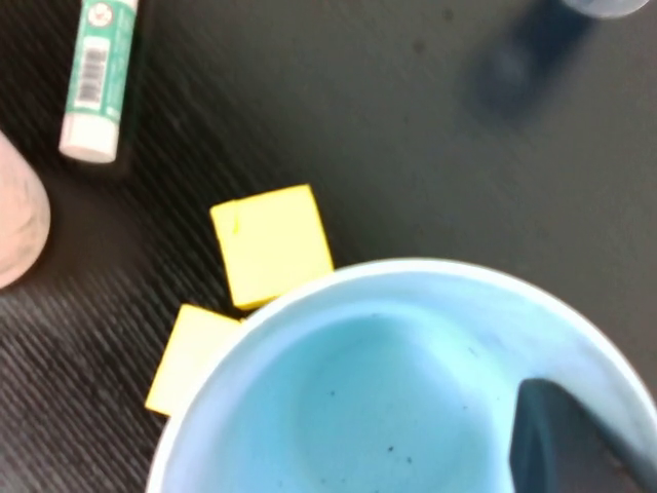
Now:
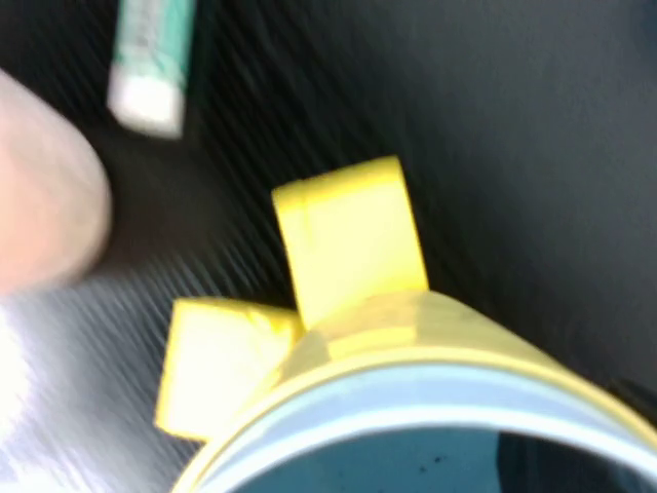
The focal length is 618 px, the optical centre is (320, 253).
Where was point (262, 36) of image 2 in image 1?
[184, 81]
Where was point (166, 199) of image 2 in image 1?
[102, 214]
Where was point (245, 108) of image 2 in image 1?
[171, 138]
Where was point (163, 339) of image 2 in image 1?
[100, 336]
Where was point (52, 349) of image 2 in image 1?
out of view
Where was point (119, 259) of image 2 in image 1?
[58, 267]
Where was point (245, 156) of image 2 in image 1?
[172, 177]
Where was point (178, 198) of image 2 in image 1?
[112, 213]
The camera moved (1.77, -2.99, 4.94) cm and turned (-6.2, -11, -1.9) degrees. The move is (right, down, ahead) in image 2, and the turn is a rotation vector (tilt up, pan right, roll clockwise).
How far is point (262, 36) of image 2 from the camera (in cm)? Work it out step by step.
Same point in image 1: (184, 81)
Lens distortion: small
Without the rotation = (184, 81) rotated by (6.2, 11, 1.9) degrees = (309, 9)
Disparity in x = 309 - 262 = 47 px
Pixels from centre = 309 - 320 = -11 px
Depth = (focal length · move right - pixels from centre · move ahead) / disparity = (618 · 1.77 - (-11) · 4.94) / 47 = (1093.86 - (-54.34)) / 47 = 1148.2 / 47 = 24.4 cm
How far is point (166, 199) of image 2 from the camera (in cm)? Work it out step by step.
Same point in image 1: (102, 214)
Lens distortion: small
Without the rotation = (102, 214) rotated by (6.2, 11, 1.9) degrees = (229, 144)
Disparity in x = 229 - 166 = 63 px
Pixels from centre = 229 - 320 = -91 px
Depth = (focal length · move right - pixels from centre · move ahead) / disparity = (618 · 1.77 - (-91) · 4.94) / 63 = (1093.86 - (-449.54)) / 63 = 1543.4 / 63 = 24.5 cm
